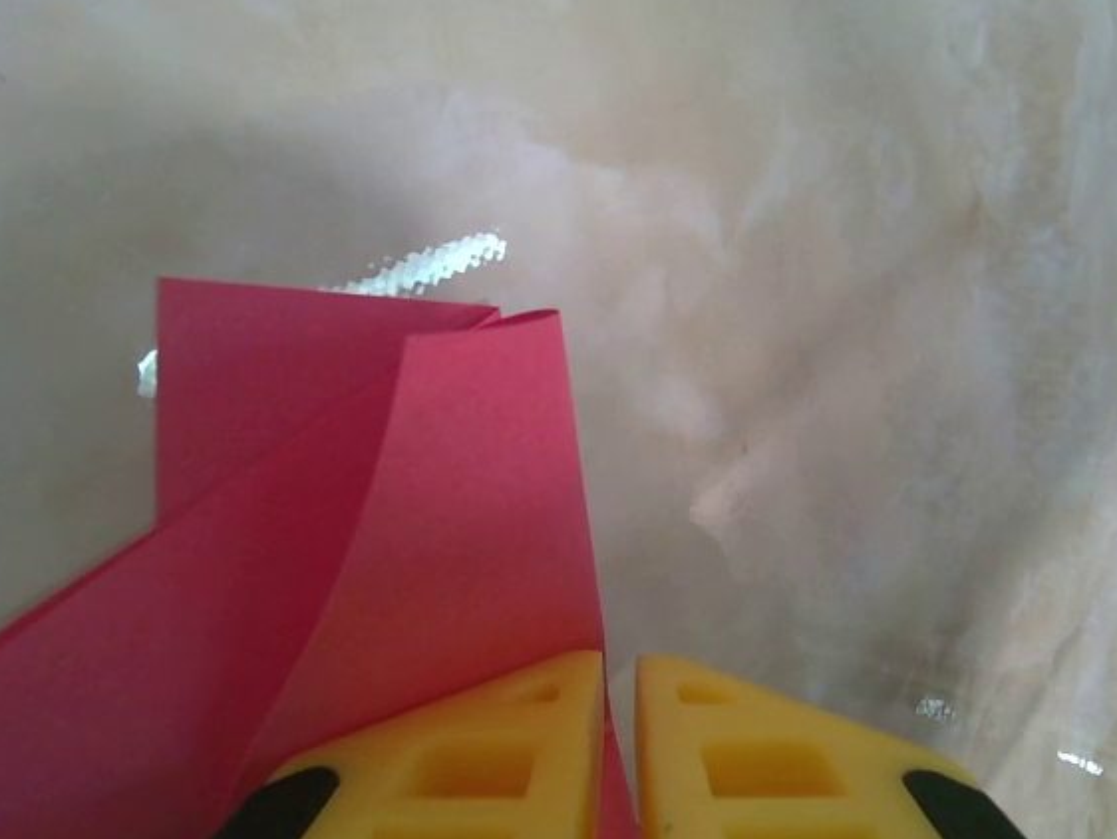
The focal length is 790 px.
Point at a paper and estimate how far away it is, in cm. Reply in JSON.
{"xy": [368, 547], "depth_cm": 7.5}
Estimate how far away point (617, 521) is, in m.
0.100
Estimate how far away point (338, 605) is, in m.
0.073
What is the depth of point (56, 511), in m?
0.062
